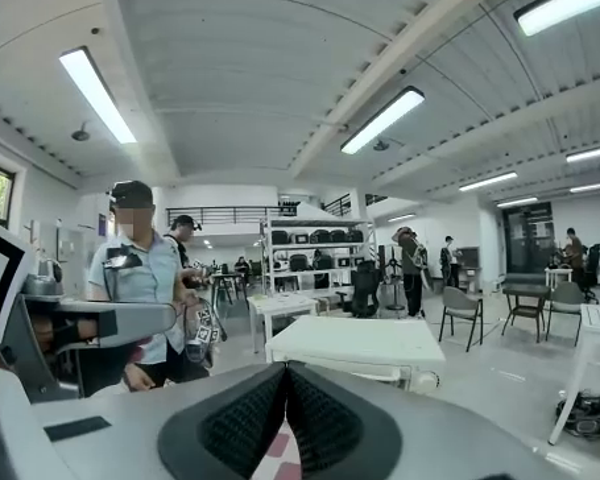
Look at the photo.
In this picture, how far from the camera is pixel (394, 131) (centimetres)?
249 cm
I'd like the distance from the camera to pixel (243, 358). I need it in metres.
2.12 m
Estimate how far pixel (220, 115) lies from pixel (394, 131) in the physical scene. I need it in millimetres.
2239 mm
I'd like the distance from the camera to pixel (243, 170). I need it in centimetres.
324 cm
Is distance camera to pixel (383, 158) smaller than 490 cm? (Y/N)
Y
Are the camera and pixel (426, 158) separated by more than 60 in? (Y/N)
Y
